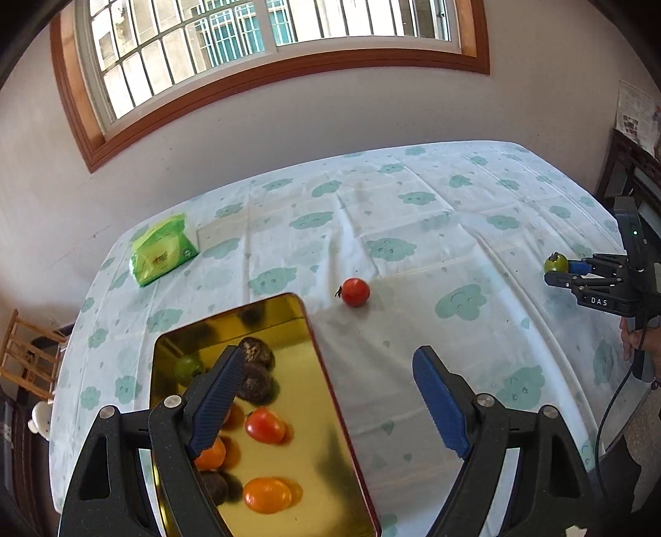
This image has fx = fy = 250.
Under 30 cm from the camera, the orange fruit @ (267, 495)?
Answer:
Yes
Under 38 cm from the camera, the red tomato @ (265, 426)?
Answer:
Yes
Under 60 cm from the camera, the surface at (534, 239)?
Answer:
Yes
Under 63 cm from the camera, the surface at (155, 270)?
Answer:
Yes
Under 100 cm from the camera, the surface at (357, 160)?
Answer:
Yes
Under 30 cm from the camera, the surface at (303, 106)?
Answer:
No
